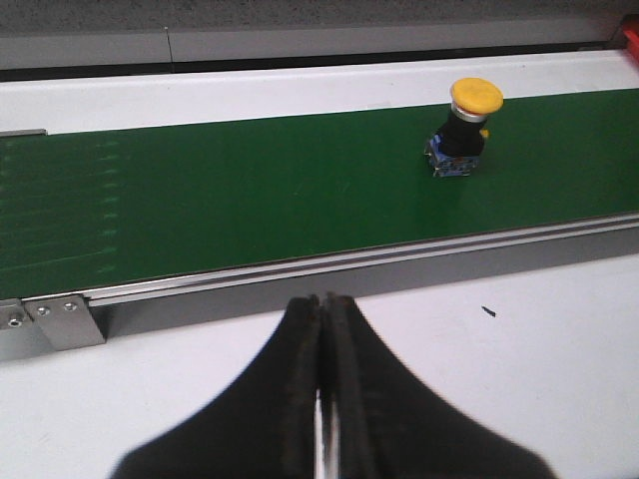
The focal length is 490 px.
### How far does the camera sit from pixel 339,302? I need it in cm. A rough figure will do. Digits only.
11

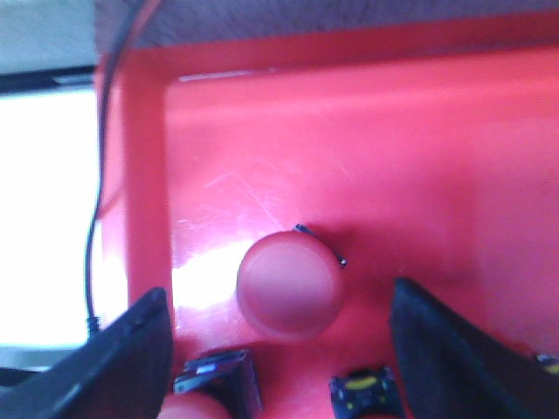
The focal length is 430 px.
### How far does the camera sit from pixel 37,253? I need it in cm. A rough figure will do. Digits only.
24

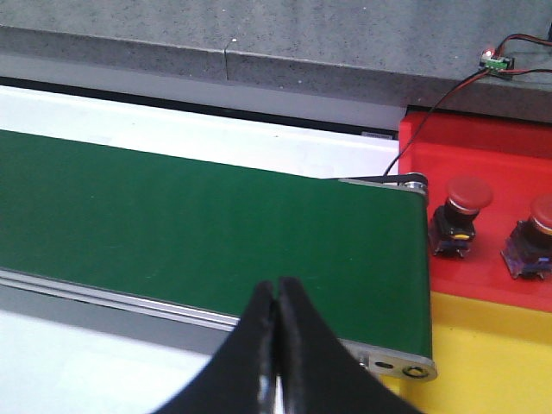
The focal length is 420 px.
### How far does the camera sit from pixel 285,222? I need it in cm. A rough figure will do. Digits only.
35

